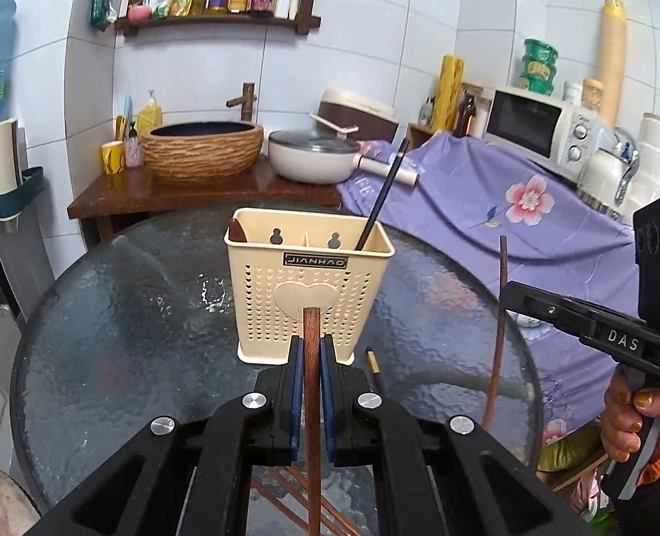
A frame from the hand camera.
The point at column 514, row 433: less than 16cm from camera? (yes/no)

no

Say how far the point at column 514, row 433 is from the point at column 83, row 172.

115.4cm

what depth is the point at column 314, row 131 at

91.3cm

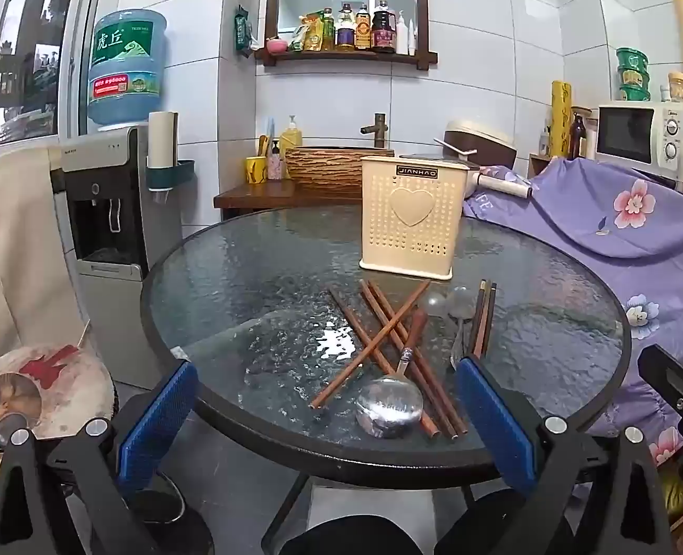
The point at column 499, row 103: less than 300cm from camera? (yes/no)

yes

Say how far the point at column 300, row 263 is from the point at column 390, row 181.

17.9cm

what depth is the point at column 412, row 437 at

19.9cm

